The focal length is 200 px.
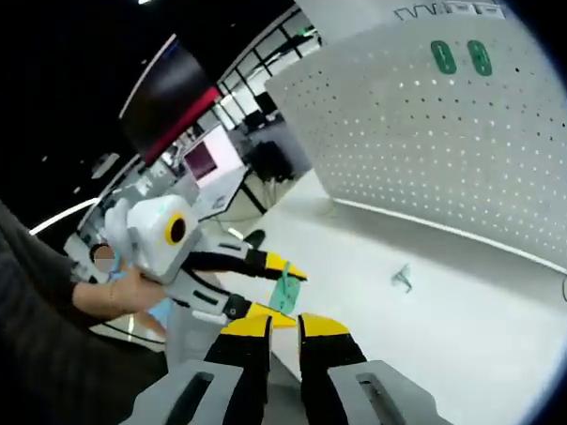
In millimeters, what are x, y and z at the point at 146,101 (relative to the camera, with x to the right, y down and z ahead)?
(-566, -471, 588)

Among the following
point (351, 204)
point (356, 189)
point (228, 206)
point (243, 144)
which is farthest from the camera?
point (243, 144)

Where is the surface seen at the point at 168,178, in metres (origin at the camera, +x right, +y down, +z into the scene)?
(-3.076, -0.938, 4.658)

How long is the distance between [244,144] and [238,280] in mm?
3204

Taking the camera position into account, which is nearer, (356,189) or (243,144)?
(356,189)

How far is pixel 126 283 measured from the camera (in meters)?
0.17

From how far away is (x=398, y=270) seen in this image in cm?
31.0

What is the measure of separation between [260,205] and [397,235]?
0.82 meters

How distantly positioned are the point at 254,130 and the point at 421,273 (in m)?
2.88

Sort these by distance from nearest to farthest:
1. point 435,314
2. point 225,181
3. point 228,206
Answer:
point 435,314 < point 228,206 < point 225,181

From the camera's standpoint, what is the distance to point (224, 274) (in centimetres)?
57.3

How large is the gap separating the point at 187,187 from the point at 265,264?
13.883 feet

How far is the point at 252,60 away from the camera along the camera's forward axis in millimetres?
3677

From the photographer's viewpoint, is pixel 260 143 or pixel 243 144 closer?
pixel 260 143

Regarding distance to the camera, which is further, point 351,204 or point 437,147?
point 351,204

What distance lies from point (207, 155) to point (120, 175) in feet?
18.42

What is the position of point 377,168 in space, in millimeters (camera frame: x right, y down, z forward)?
(184, -88, 353)

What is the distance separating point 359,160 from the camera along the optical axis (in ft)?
1.24

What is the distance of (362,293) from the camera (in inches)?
12.55

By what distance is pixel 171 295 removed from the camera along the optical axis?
0.15m

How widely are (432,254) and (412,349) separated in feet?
0.58

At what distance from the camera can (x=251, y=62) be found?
3766 mm

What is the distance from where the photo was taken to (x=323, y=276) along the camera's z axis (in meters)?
0.40
